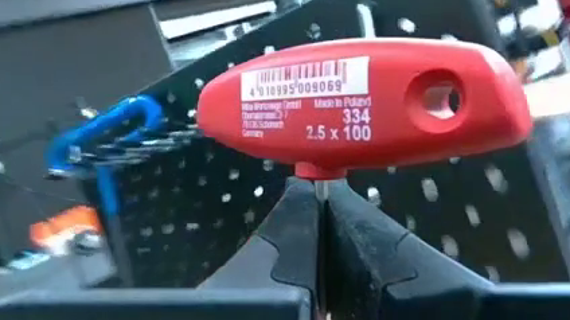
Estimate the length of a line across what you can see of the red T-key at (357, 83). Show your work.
Actual span ~ 2.6 cm
Edges: (350, 39), (372, 166)
Span in the image = sqrt((372 - 350)**2 + (166 - 39)**2) = 129 px
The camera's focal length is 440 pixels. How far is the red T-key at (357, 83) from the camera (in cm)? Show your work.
Distance = focal length * actual span / span in the image = 440 * 2.6 / 129 = 8.9 cm
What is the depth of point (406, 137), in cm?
8.4
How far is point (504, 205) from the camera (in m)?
0.158
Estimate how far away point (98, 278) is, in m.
0.819
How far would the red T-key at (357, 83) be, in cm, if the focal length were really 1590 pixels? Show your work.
Distance = focal length * actual span / span in the image = 1590 * 2.6 / 129 = 32.0 cm
